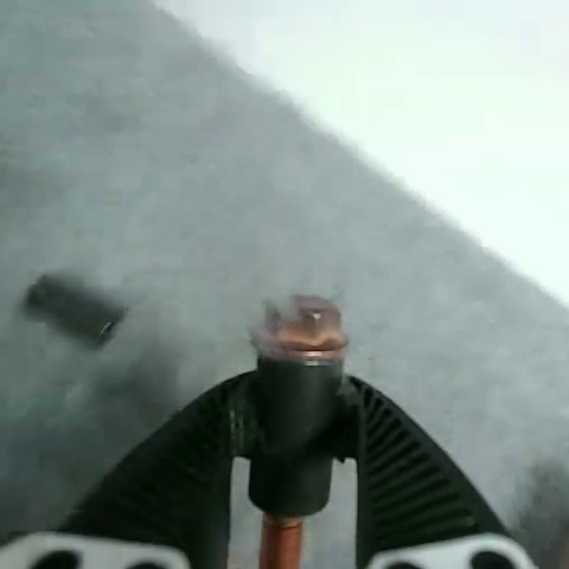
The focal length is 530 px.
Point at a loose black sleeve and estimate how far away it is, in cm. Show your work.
Position in the image: (72, 308)
Edges: (32, 284), (115, 328)
Span in the image = √((115 − 32)² + (328 − 284)²) = 94 px
Real span ≈ 3.6 cm
Depth = focal length × real span ÷ span in the image = 530 × 3.6 ÷ 94 = 20.3 cm
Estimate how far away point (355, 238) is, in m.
0.361
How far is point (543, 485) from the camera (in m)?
0.272
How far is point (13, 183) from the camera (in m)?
0.260
